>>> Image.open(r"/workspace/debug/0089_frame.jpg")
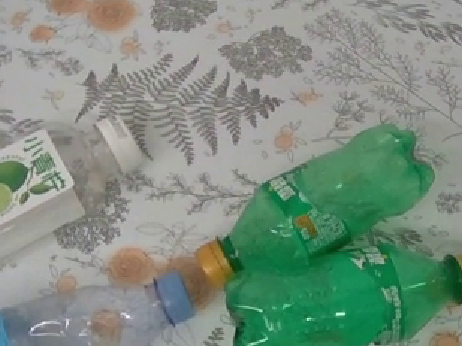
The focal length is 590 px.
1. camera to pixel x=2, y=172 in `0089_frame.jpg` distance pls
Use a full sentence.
Pixel x=2, y=172 in `0089_frame.jpg` lies at roughly 40.4 cm from the camera.
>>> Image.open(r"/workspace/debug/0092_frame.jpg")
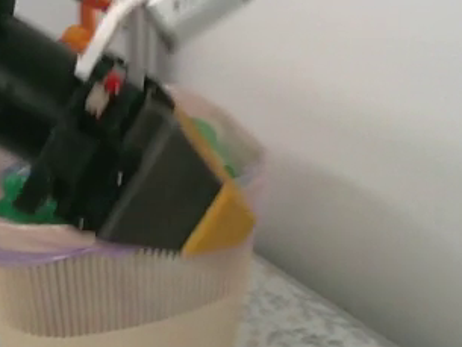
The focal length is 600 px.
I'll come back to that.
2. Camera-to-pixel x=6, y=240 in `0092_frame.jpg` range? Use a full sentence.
The z-distance from the camera to pixel x=6, y=240 in `0092_frame.jpg` is 37.6 cm.
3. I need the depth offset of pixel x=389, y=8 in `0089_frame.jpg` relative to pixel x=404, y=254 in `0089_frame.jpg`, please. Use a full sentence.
Relative to pixel x=404, y=254 in `0089_frame.jpg`, pixel x=389, y=8 in `0089_frame.jpg` is further back by 15.8 cm.
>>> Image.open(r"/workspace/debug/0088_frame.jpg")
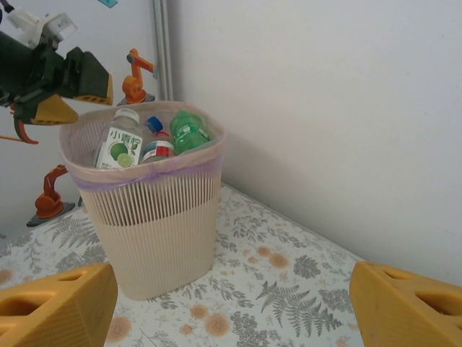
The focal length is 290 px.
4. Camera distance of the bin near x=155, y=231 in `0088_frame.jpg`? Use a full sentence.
Seen from the camera, the bin near x=155, y=231 in `0088_frame.jpg` lies at a depth of 44.3 cm.
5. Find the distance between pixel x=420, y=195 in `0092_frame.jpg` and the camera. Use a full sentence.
Relative to the camera, pixel x=420, y=195 in `0092_frame.jpg` sits at a depth of 70.8 cm.
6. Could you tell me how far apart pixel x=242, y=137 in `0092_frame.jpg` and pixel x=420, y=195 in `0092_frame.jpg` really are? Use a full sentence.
The distance from pixel x=242, y=137 in `0092_frame.jpg` to pixel x=420, y=195 in `0092_frame.jpg` is 28.5 cm.
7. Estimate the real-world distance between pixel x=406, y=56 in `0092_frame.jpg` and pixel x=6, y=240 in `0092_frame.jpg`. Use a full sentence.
The distance from pixel x=406, y=56 in `0092_frame.jpg` to pixel x=6, y=240 in `0092_frame.jpg` is 47.6 cm.
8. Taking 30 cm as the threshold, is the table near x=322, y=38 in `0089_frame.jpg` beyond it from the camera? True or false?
true
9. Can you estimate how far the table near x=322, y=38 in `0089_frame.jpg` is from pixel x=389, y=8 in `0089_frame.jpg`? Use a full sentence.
Pixel x=389, y=8 in `0089_frame.jpg` and the table near x=322, y=38 in `0089_frame.jpg` sit about 7.0 cm from each other.
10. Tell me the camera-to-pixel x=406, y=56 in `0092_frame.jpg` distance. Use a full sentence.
The estimated depth of pixel x=406, y=56 in `0092_frame.jpg` from the camera is 67.1 cm.
